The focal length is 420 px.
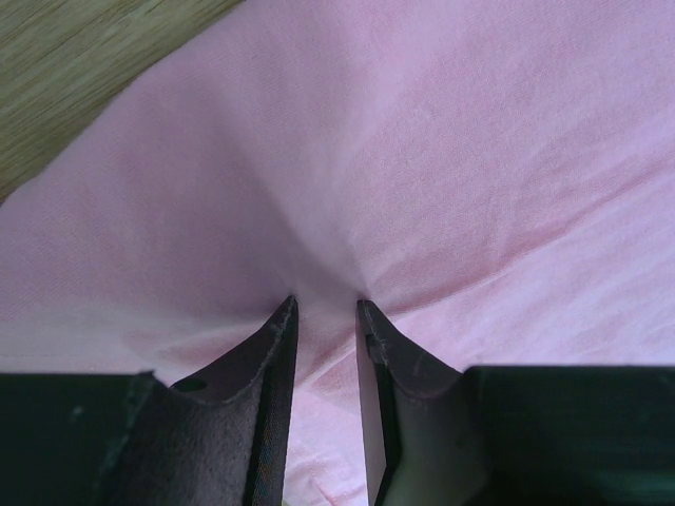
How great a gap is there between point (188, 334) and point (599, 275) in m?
0.159

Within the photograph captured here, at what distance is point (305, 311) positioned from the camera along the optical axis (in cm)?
15.2

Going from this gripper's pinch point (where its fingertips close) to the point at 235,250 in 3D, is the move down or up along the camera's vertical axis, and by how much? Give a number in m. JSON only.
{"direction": "up", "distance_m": 0.020}

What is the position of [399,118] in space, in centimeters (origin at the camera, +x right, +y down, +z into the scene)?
(1.7, -3.9, 11.9)

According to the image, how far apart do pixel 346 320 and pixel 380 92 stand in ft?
0.270

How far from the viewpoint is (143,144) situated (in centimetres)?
11.5

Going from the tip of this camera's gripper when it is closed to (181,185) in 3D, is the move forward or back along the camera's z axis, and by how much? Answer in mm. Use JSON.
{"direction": "back", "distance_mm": 28}

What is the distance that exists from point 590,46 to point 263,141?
0.312ft

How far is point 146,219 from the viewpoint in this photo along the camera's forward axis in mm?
126

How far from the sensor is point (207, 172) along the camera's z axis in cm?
12.0

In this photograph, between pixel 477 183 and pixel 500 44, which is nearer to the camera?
pixel 500 44

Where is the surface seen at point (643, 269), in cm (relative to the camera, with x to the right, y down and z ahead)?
(12.1, 0.6, 16.2)

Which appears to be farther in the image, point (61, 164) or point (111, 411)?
point (61, 164)

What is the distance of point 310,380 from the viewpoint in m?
0.173

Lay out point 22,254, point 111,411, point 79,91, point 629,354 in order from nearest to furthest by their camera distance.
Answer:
point 111,411
point 79,91
point 22,254
point 629,354

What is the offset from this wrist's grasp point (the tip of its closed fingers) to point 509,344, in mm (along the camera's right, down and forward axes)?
(77, 20, 27)

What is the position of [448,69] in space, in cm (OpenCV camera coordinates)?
(3.0, -5.1, 11.3)

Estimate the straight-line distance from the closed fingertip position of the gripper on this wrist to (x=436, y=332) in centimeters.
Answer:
4.8

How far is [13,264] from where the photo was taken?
130 mm

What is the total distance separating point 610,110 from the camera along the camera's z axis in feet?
0.409

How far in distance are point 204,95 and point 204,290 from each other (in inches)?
2.54

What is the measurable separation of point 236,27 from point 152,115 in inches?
1.28

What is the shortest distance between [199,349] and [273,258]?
48 mm

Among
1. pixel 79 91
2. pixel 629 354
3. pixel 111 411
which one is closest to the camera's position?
pixel 111 411

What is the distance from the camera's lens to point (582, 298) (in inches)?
6.55

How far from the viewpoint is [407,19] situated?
105mm

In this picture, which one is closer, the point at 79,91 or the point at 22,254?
the point at 79,91
